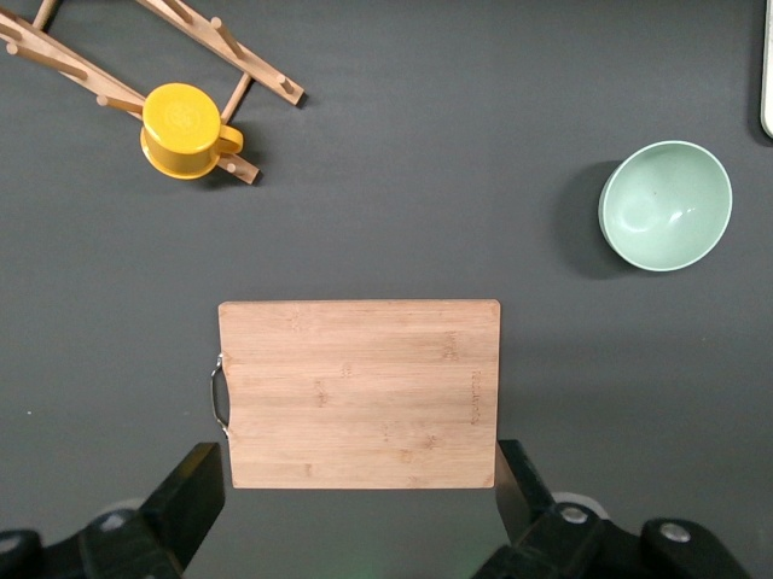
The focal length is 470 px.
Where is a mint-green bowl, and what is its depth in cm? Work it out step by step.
Position in the image: (667, 199)
Opposite edges: (623, 162), (710, 249)
Apparent size = √((710 - 623)² + (249 - 162)²) = 123 px
True size ≈ 13.2 cm
Depth = focal length · true size / apparent size = 470 · 13.2 / 123 = 50.4 cm
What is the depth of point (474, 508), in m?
0.605
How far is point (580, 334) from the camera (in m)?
0.566
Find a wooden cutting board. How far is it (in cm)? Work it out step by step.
Position in the image: (355, 395)
Opposite edges: (228, 394), (497, 394)
Apparent size = 497 - 228 = 269 px
True size ≈ 32.7 cm
Depth = focal length · true size / apparent size = 470 · 32.7 / 269 = 57.1 cm
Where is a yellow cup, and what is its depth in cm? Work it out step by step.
Position in the image: (184, 135)
Opposite edges: (149, 95), (213, 167)
Apparent size = √((213 - 149)² + (167 - 95)²) = 96 px
True size ≈ 9.1 cm
Depth = focal length · true size / apparent size = 470 · 9.1 / 96 = 44.6 cm
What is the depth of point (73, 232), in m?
0.552
